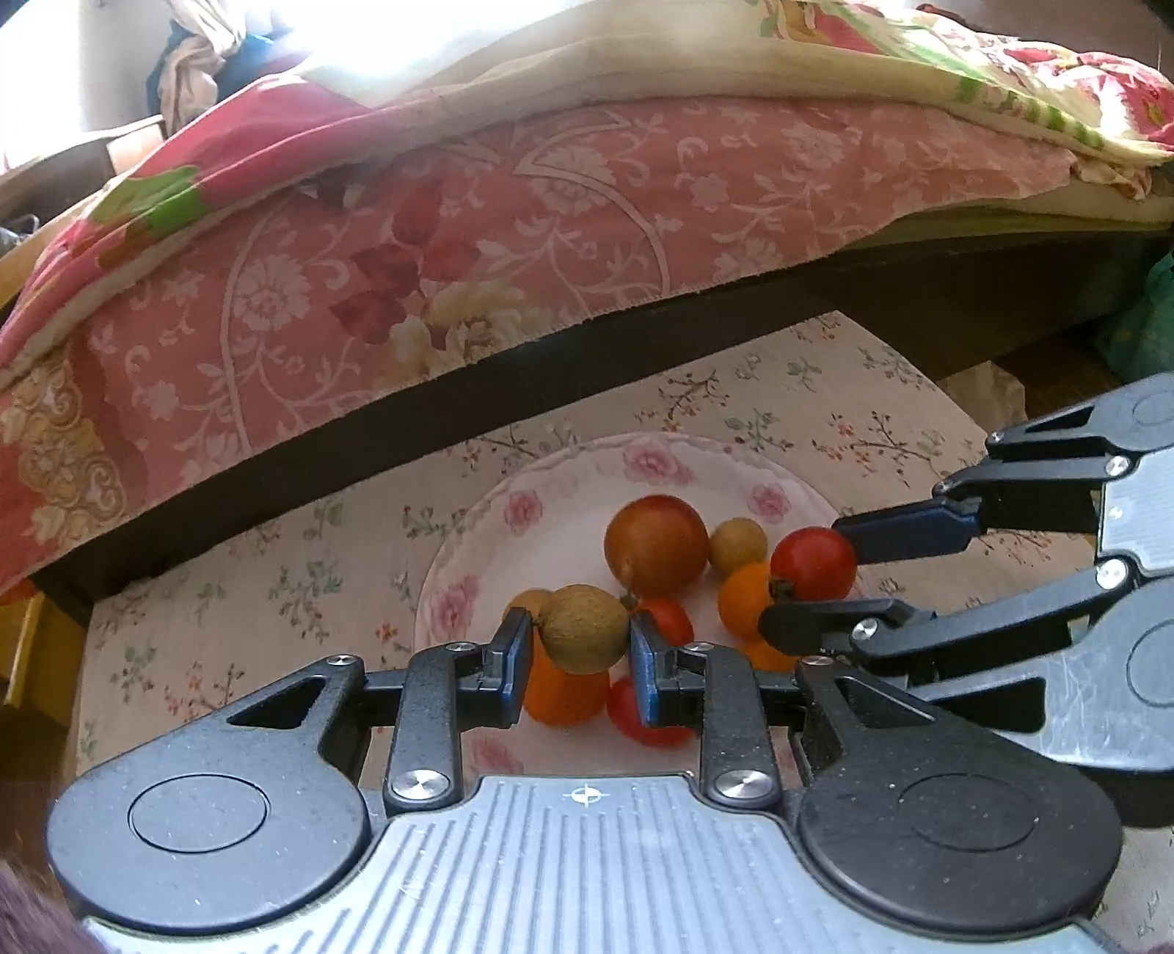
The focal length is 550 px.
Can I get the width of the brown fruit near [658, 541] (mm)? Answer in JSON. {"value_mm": 41}
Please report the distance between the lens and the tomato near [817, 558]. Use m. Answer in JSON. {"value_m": 0.163}
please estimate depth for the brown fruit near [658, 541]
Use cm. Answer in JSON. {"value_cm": 21.1}
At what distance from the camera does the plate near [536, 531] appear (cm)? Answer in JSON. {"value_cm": 25.1}
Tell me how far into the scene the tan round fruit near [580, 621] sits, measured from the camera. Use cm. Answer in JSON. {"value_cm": 14.7}
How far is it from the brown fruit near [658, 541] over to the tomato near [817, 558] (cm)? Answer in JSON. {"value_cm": 6.6}
